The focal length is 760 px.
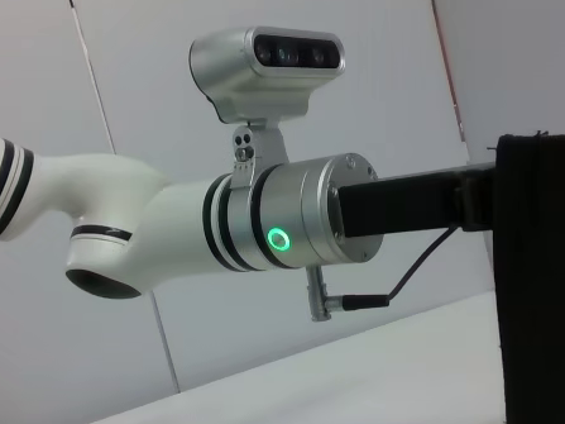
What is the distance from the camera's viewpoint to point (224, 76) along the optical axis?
16.96 inches

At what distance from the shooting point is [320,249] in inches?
16.23

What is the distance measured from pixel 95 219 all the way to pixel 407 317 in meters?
0.494

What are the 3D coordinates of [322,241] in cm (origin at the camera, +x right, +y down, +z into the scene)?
(2.2, 1.5, 40.6)

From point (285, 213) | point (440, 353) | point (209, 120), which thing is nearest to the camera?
point (285, 213)

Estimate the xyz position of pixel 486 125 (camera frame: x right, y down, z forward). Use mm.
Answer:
(231, -97, 879)

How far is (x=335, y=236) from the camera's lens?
0.401 metres

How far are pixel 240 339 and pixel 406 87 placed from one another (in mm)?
349

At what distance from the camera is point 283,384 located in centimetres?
76.6

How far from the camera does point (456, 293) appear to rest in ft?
3.028

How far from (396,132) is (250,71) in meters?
0.501

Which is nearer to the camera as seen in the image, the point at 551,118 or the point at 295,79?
the point at 295,79

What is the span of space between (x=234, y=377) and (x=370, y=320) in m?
0.177

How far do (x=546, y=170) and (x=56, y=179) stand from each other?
35.1 cm

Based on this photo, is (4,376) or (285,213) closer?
(285,213)

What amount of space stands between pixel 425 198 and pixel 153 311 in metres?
0.513

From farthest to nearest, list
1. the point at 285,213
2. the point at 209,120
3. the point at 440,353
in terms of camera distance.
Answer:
1. the point at 209,120
2. the point at 440,353
3. the point at 285,213

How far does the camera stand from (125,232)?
507 millimetres

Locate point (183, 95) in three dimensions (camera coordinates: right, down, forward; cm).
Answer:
(-10.7, -12.6, 83.3)

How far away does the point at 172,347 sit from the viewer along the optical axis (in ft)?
2.731

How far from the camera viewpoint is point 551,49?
756 mm

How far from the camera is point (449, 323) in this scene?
0.842 meters

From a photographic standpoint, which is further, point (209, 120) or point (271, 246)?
point (209, 120)
